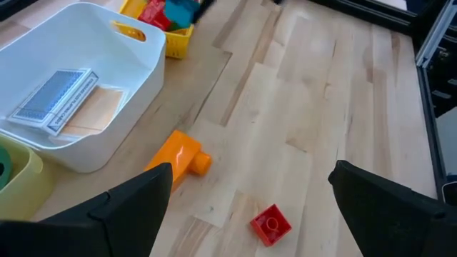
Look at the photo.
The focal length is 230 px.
Question: If the orange block seen at x=180, y=153 is pushed straight away from the red block seen at x=272, y=227, which way does the orange block seen at x=180, y=153 slide in the image, left or right?
Answer: left

Question: Hauling the orange block seen at x=180, y=153 over to the red block seen at x=272, y=227, which side of the orange block seen at x=180, y=153 is the leading side, left or right?
Answer: right

Question: Turn the image a quarter turn anticlockwise: which of the red block seen at x=272, y=227 or the orange block seen at x=180, y=153 is then nearer the left-hand edge?
Answer: the orange block

